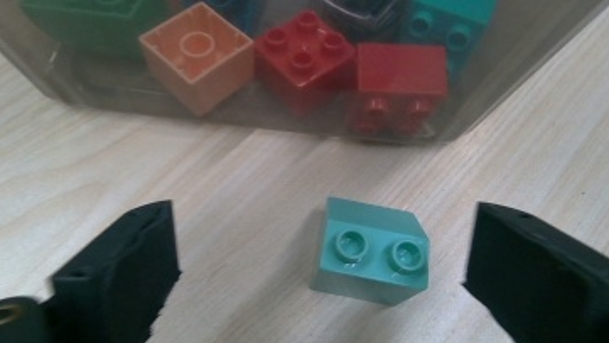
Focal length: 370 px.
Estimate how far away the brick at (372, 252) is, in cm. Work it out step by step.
True span ≈ 3.2 cm
Edge pixels: (320, 242), (428, 264)
Span in the image = √((428 − 320)² + (264 − 242)²) = 110 px
Depth = focal length × true span ÷ span in the image = 370 × 3.2 ÷ 110 = 10.8 cm
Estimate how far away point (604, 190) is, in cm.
15.5
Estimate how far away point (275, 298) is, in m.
0.131
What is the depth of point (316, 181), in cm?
15.1
